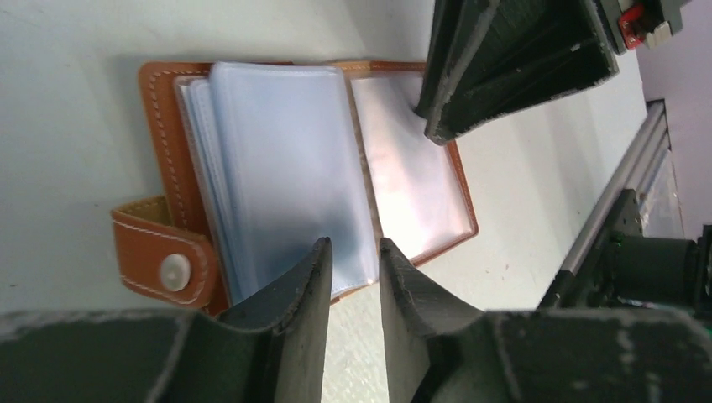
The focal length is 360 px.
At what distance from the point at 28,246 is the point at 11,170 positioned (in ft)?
0.070

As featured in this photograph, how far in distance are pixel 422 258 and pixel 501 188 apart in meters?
0.093

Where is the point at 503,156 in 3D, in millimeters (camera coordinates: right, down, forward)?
(103, -33, 254)

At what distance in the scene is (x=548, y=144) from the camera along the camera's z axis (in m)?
0.298

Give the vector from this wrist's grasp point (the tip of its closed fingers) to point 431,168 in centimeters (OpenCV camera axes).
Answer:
(4.4, -3.7, 5.5)

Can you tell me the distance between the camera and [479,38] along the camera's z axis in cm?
12.7

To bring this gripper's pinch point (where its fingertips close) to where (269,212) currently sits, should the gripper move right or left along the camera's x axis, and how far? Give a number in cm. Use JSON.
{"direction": "left", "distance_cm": 3.1}

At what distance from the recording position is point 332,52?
0.165 m

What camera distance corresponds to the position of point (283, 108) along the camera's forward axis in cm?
13.6

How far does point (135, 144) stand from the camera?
11.7cm

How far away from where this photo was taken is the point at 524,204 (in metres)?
0.273

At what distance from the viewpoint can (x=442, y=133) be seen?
6.88 inches

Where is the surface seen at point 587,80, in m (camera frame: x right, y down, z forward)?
(0.090, -0.048, 0.141)

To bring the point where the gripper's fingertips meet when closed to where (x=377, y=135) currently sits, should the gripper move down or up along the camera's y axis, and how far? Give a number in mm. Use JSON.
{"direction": "up", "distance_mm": 51}

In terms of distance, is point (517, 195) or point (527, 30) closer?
point (527, 30)

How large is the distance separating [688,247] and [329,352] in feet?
1.105

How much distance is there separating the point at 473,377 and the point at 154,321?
0.102 feet

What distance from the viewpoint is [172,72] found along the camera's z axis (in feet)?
0.390

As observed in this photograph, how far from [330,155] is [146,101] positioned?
0.068 meters

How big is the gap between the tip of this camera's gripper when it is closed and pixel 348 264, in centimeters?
1.4

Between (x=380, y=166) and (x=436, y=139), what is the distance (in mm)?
31

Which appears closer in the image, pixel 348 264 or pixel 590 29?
pixel 590 29

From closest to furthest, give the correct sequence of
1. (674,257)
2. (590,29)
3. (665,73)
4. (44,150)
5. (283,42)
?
(44,150) → (590,29) → (283,42) → (674,257) → (665,73)

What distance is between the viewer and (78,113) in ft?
0.353

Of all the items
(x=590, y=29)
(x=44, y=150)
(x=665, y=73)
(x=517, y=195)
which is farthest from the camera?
(x=665, y=73)

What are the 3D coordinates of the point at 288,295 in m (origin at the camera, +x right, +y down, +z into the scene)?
(-0.017, 0.022, 0.086)

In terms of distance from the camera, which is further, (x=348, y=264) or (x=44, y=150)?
(x=348, y=264)
